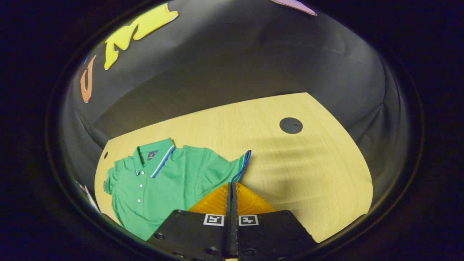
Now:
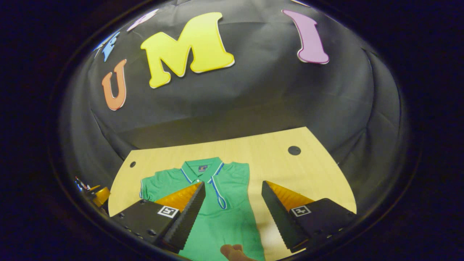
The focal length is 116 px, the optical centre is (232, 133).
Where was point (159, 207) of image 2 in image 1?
on the gripper
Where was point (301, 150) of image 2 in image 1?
[301, 125]
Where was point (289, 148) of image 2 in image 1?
[282, 121]
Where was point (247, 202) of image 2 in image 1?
hidden
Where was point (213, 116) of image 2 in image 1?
[158, 81]
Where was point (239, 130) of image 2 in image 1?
[202, 97]
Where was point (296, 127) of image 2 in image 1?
[292, 92]
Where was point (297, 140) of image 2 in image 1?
[294, 110]
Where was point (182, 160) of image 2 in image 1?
[138, 145]
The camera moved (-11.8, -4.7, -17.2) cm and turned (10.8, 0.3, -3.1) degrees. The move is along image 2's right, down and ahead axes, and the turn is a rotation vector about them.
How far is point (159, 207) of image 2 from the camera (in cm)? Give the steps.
Same point in image 1: it moves with the camera, so can't triangulate
Depth by eye: about 6.2 cm
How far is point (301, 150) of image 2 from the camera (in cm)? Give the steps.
Same point in image 1: (301, 125)
Lens distortion: too large to triangulate
Depth by eye: about 41.4 cm
